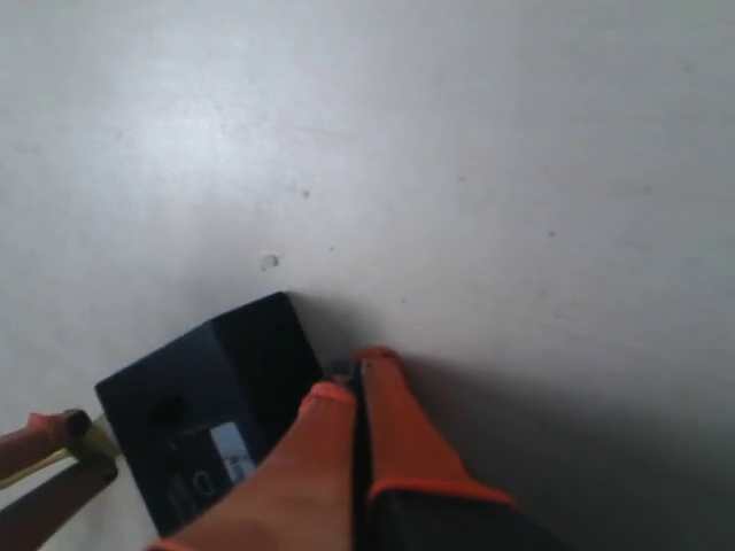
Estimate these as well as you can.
pixel x=348, y=521 distance to camera (millimetres): 64
depth at pixel x=679, y=70 (millimetres): 84
d(pixel x=505, y=125, pixel x=371, y=186) (millimetres): 30
